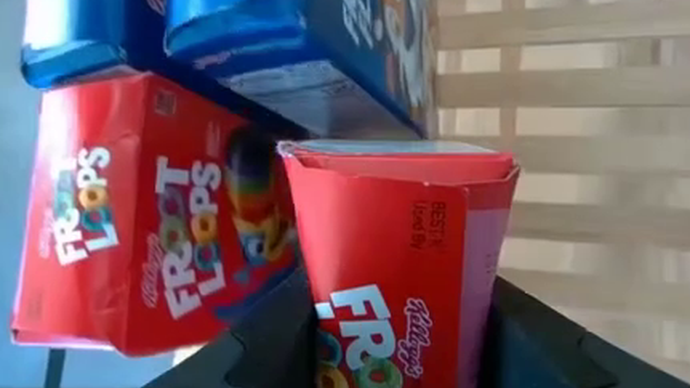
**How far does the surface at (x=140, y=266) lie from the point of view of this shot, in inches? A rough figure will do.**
The surface at (x=140, y=266) sits about 5 inches away.

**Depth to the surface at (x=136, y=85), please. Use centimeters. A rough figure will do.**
13 centimeters.

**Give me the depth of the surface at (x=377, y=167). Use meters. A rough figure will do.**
That's 0.07 meters.

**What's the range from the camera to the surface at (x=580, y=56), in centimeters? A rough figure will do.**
Approximately 20 centimeters.

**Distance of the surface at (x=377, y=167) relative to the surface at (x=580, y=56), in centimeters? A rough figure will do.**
Roughly 16 centimeters.

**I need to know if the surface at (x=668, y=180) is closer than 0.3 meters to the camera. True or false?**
True

